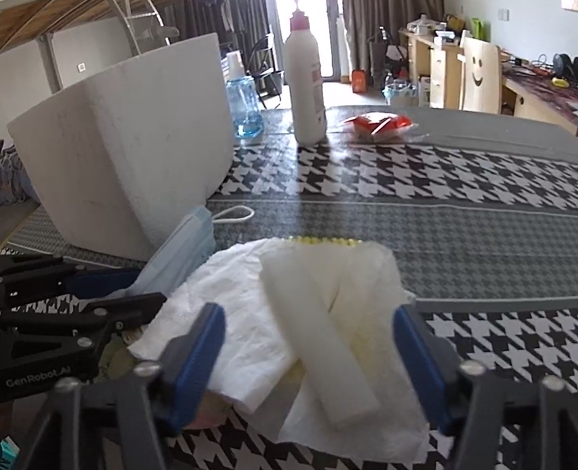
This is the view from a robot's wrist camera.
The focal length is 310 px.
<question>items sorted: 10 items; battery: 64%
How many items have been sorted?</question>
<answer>10 items</answer>
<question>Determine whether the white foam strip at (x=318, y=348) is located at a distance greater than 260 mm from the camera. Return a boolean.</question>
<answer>False</answer>
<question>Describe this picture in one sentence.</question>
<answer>A robot gripper is over a table with a black and white patterned cover, where a white strip lies on crumpled white tissue near a large white container, a face mask and some bottles.</answer>
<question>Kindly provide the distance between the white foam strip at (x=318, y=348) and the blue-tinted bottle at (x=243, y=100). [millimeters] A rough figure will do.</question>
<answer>365</answer>
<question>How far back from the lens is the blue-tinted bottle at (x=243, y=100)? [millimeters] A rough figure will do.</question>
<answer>391</answer>
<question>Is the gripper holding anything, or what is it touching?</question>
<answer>Nothing clearly gripped; fingers are open around a white strip and tissue</answer>
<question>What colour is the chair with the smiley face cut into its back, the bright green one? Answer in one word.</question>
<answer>Cream</answer>
